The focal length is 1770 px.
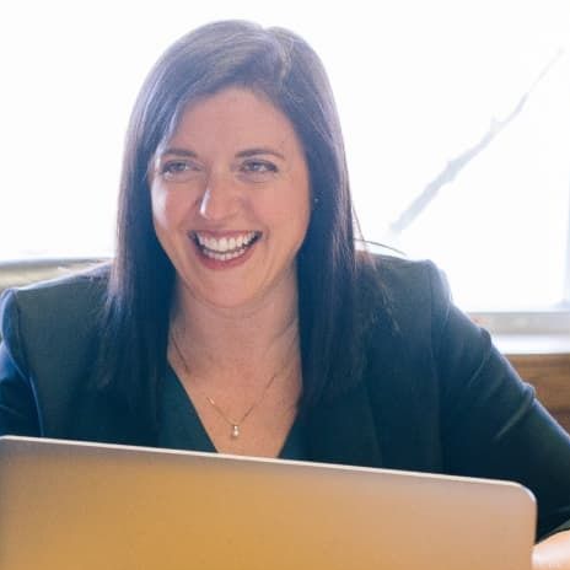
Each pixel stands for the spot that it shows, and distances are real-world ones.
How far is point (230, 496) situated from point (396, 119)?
2096 mm

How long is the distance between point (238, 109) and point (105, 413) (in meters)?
0.38

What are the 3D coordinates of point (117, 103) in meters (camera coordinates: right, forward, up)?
(-0.30, 3.13, 0.32)

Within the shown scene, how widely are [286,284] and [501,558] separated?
0.92m

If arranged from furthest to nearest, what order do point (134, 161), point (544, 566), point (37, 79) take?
point (37, 79), point (134, 161), point (544, 566)

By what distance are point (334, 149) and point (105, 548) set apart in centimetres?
92

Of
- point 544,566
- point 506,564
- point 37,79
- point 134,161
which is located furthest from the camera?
point 37,79

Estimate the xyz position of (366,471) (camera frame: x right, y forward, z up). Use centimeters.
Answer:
(6, 125, -13)

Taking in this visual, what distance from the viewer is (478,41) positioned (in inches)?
131

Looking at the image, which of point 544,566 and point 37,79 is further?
point 37,79

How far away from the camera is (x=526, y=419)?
209 centimetres

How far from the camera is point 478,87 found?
3.34 metres

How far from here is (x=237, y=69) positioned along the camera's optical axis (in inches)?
80.9

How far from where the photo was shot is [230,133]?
2.05 metres

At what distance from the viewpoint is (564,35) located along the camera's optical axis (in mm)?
3381

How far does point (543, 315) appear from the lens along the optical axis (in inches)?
133

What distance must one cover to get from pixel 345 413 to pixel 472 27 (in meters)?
1.45

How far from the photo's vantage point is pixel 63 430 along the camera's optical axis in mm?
2032

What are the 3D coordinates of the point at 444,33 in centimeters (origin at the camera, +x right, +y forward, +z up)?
(29, 330, 47)

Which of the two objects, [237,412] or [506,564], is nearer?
[506,564]

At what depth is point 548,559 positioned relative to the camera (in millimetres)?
1786

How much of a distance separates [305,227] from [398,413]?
25cm

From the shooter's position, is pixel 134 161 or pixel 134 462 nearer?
pixel 134 462
